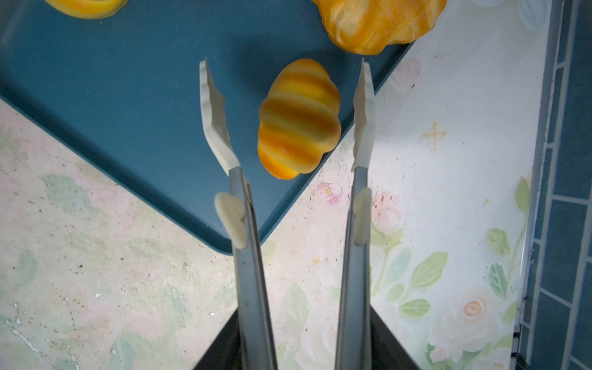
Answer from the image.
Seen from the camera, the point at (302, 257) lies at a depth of 22 centimeters.
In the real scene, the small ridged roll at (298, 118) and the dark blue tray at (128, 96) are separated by 15 centimeters, point to point.
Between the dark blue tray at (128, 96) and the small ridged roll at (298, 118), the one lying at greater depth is the dark blue tray.
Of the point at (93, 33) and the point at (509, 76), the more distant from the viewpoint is the point at (509, 76).
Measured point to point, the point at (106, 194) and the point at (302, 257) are 20 centimeters apart.
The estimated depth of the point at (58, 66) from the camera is 17 centimeters.
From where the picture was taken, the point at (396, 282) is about 24 centimeters away.
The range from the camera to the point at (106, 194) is 20 centimeters.
